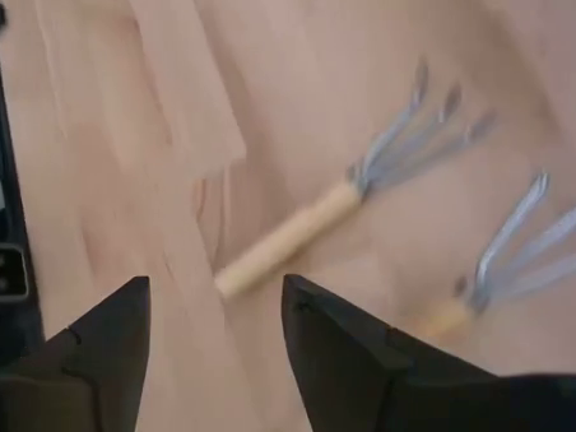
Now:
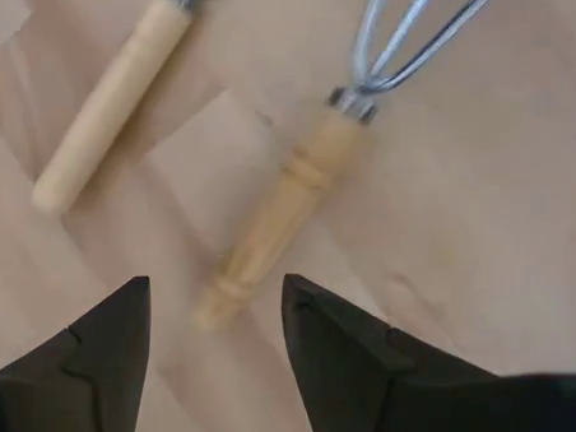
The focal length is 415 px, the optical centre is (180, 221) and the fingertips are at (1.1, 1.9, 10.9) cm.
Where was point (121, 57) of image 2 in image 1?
[308, 210]
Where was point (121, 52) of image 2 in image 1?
[309, 207]
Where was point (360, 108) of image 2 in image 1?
[478, 302]
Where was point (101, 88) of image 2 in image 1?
[286, 225]
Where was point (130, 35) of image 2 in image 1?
[318, 196]
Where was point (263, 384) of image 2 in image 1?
out of view
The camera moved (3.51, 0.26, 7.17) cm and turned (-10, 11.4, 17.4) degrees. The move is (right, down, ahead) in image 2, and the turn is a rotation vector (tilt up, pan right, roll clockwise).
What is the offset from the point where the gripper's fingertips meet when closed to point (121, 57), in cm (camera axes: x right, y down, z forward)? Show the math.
Match in image 1: (308, 210)
Lens distortion: small
Corrected for the turn = (308, 210) rotated by (10, -11.4, -17.4) degrees = (205, 114)
Parallax in x = 205 - 121 = 84 px
Pixels from centre = 205 - 180 = 25 px
Depth = (focal length · move right - pixels from centre · move ahead) / parallax = (415 · 3.51 - 25 · 7.17) / 84 = (1456.65 - 179.25) / 84 = 1277.4 / 84 = 15.2 cm
Right of the camera = (x - centre x) · depth / focal length = (121 - 180) · 15.2 / 415 = -2.2 cm
Down from the camera = (y - centre y) · depth / focal length = (57 - 221) · 15.2 / 415 = -6.0 cm
Offset = (right, down, depth) - fingertips = (-2.2, -6.0, 15.2) - (1.1, 1.9, 10.9) = (-3.3, -7.9, 4.3) cm
Between the fingers? no
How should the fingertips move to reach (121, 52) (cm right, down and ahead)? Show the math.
Match in image 1: (309, 207)
Lens distortion: small
Corrected for the turn = (309, 207) rotated by (10, -11.4, -17.4) degrees = (205, 111)
Parallax in x = 205 - 121 = 84 px
Pixels from centre = 205 - 180 = 25 px
Depth = (focal length · move right - pixels from centre · move ahead) / parallax = (415 · 3.51 - 25 · 7.17) / 84 = (1456.65 - 179.25) / 84 = 1277.4 / 84 = 15.2 cm
Right of the camera = (x - centre x) · depth / focal length = (121 - 180) · 15.2 / 415 = -2.2 cm
Down from the camera = (y - centre y) · depth / focal length = (52 - 221) · 15.2 / 415 = -6.2 cm
Offset = (right, down, depth) - fingertips = (-2.2, -6.2, 15.2) - (1.1, 1.9, 10.9) = (-3.3, -8.1, 4.3) cm
Between the fingers? no
